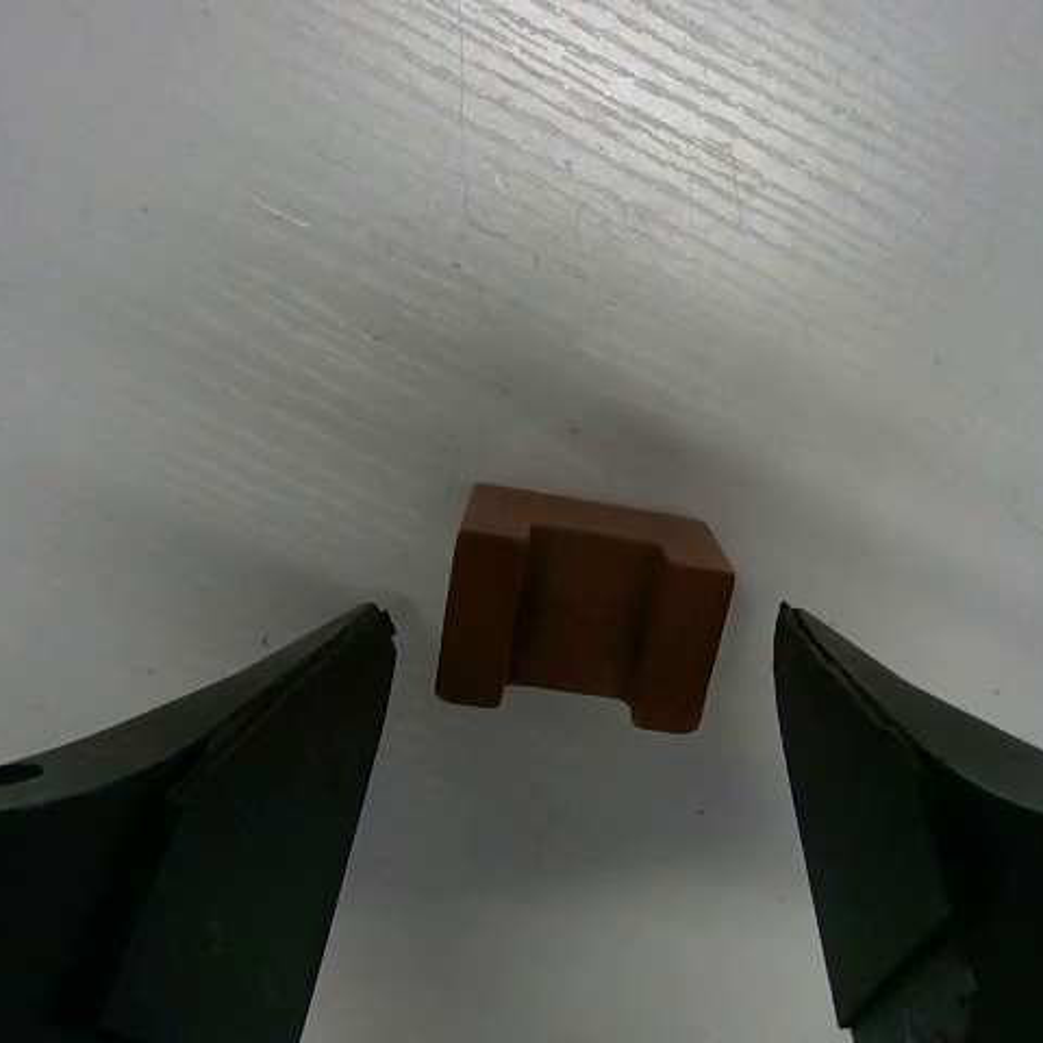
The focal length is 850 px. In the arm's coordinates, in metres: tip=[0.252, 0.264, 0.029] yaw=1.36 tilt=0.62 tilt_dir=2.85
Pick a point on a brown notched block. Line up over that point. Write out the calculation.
Brown notched block: pixel (576, 596)
Spot straight below the gripper: (581, 629)
Offset right in the picture ≈ -0.001 m
Offset up in the picture ≈ 0.008 m
Picture right, in the arm's axes = (cos(yaw), sin(yaw)) = (cos(1.36), sin(1.36)) = (0.209, 0.978)
Picture up, in the arm's axes = (-sin(yaw), cos(yaw)) = (-0.978, 0.209)
Move = offset right · picture right + offset up · picture up = -0.001 · (0.209, 0.978) + 0.008 · (-0.978, 0.209) = (-0.008, 0.001) m
Goal = tip + move = (0.252, 0.264) + (-0.008, 0.001) = (0.244, 0.265) m
Distance to move = √((-0.008)² + 0.001²) = 0.008 m
Lined up already (within 0.02 m)? 0.008 < 0.02, so yes
